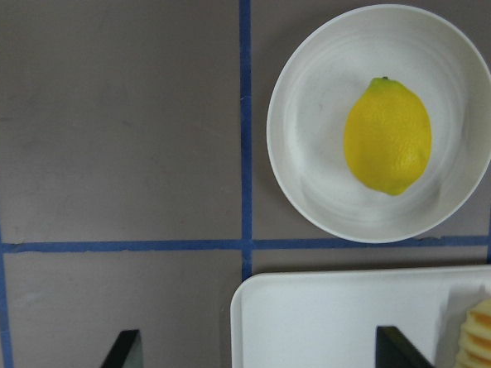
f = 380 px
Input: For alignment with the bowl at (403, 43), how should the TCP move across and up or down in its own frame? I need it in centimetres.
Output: right: 14.1 / up: 17.6
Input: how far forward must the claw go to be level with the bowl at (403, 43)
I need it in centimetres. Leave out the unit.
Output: 19.8
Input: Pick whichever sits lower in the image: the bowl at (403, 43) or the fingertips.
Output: the fingertips
